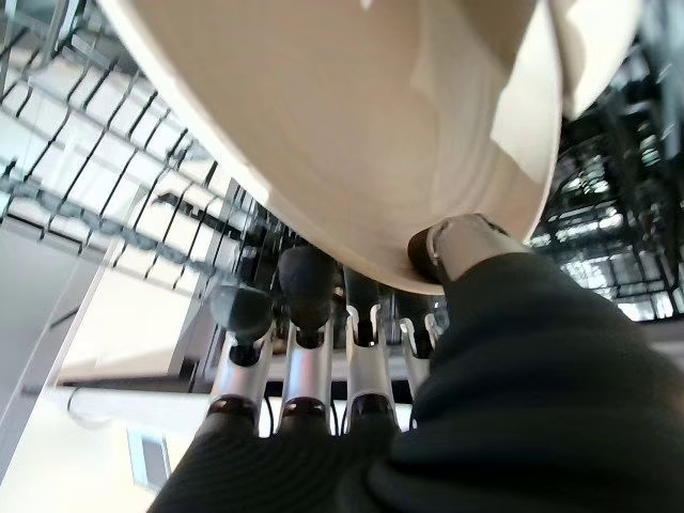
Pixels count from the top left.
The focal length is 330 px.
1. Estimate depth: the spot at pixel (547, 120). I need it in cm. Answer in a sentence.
The depth at the spot at pixel (547, 120) is 15.8 cm.
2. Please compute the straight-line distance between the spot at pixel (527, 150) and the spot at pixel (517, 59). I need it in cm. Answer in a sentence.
The straight-line distance between the spot at pixel (527, 150) and the spot at pixel (517, 59) is 4.2 cm.
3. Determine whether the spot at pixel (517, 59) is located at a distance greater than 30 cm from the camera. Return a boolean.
false
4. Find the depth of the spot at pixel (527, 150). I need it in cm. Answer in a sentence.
The photo places the spot at pixel (527, 150) at a depth of 15.9 cm.
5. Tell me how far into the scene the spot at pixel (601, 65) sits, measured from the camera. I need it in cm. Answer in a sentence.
In camera coordinates, the spot at pixel (601, 65) has a depth of 15.2 cm.
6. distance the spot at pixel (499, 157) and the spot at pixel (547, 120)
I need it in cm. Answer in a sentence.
The vector from the spot at pixel (499, 157) to the spot at pixel (547, 120) has a length of 2.9 cm.
